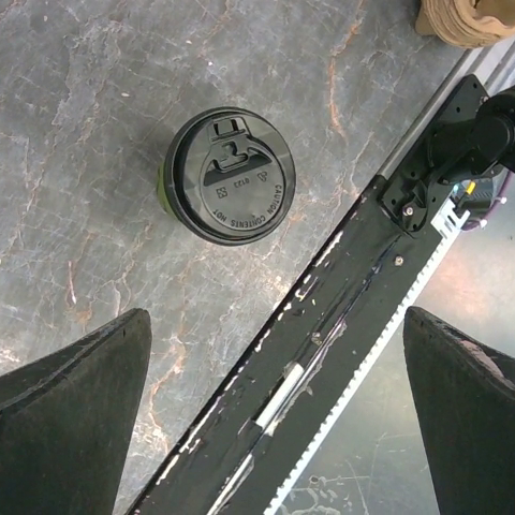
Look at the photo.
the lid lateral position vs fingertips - Left: 1.1 in.
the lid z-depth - 11.7 in.
